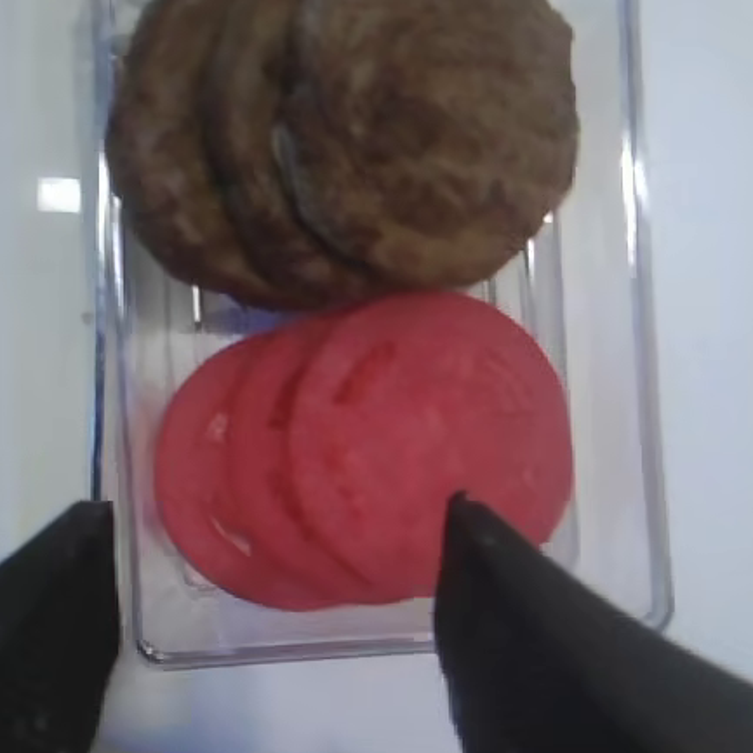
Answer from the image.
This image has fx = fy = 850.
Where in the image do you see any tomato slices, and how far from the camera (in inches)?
(369, 446), 9.1 inches
